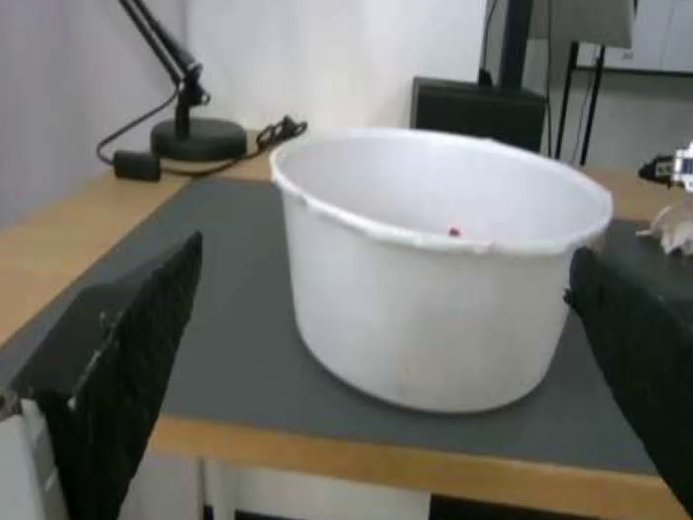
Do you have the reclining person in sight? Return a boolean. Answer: false
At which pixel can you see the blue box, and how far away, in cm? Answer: not in frame
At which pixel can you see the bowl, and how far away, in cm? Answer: (437,272), 24.6 cm
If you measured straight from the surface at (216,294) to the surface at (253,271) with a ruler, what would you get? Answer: around 4.6 cm
